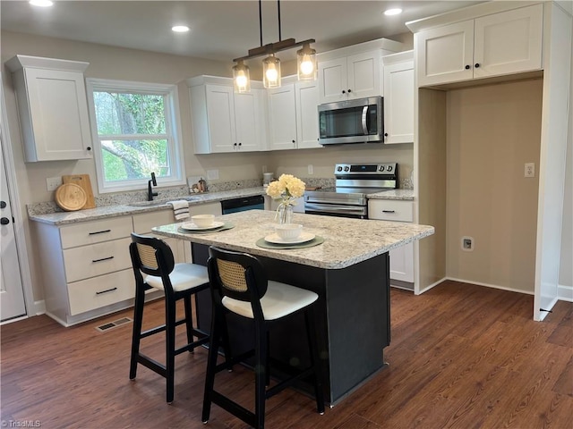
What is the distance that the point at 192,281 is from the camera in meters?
2.45

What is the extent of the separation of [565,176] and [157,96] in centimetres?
392

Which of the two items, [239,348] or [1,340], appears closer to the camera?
[239,348]

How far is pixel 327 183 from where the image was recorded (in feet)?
16.5

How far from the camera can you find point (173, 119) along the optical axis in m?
4.67

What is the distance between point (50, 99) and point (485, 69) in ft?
11.2

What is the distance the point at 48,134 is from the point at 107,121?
813 mm

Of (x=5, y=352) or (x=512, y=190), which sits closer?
(x=5, y=352)

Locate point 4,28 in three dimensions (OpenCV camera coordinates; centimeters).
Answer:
(-224, -148, 338)

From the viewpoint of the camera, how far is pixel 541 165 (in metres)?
2.99

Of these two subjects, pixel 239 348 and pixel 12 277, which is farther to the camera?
pixel 12 277

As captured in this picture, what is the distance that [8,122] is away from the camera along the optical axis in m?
3.51

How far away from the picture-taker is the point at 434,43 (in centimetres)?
337

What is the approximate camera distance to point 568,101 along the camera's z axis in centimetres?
327

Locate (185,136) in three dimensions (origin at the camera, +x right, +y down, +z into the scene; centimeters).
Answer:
(-113, -88, 477)

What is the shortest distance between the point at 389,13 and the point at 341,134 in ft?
4.01

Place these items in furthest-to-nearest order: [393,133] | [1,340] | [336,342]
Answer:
[393,133] > [1,340] > [336,342]

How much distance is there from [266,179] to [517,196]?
9.43 feet

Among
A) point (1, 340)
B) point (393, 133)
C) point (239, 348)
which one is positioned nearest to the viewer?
point (239, 348)

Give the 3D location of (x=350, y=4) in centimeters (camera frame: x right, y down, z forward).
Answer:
(48, -158, 322)

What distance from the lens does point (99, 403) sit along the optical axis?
2373 millimetres

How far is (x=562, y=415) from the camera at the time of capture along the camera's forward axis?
2.08 meters

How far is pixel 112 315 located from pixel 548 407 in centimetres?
322
